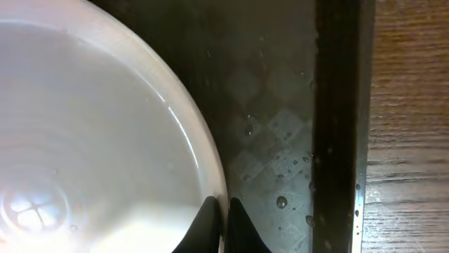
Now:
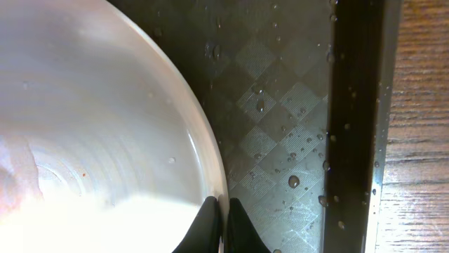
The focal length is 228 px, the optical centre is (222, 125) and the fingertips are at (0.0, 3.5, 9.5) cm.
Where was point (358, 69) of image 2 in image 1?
[339, 95]
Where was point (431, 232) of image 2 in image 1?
[414, 249]
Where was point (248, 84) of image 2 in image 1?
[236, 110]
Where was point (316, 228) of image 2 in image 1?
[304, 247]
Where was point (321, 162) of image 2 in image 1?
[307, 183]
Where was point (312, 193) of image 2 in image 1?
[300, 213]
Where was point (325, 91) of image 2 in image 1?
[309, 115]
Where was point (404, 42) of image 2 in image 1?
[380, 71]
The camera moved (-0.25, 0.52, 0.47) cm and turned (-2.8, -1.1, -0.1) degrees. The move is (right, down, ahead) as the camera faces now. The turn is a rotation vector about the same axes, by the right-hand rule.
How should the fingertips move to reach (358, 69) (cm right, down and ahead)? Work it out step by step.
Same point in image 1: (339, 95)
Lens distortion: small, but there's too little parallax to triangulate reliably
Depth by eye ≈ 9.1 cm
Right of the camera = (x - centre x) * depth / focal length = (358 - 222) * 9.1 / 228 = 5.4 cm
Down from the camera = (y - centre y) * depth / focal length = (69 - 125) * 9.1 / 228 = -2.2 cm
Offset = (right, down, depth) - fingertips = (5.4, -2.2, 9.1) - (0.0, 3.5, 9.5) = (5.4, -5.7, -0.4) cm
Is that point where the fingertips would close? no
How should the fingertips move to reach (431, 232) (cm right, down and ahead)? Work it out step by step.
Same point in image 1: (414, 249)
Lens distortion: small
Without the rotation = (414, 249) rotated by (2.8, 1.1, 0.1) degrees = (416, 237)
Shift in x = 416 - 431 = -15 px
Pixels from centre = 416 - 222 = 194 px
Depth = (focal length * move right - pixels from centre * move ahead) / shift = (228 * (-0.25) - 194 * 0.47) / (-15) = (-57 - 91.18) / (-15) = -148.18 / (-15) = 9.9 cm
Right of the camera = (x - centre x) * depth / focal length = (431 - 222) * 9.9 / 228 = 9.1 cm
Down from the camera = (y - centre y) * depth / focal length = (232 - 125) * 9.9 / 228 = 4.6 cm
Offset = (right, down, depth) - fingertips = (9.1, 4.6, 9.9) - (0.0, 3.5, 9.5) = (9.1, 1.1, 0.4) cm
Is that point where the fingertips would close? no
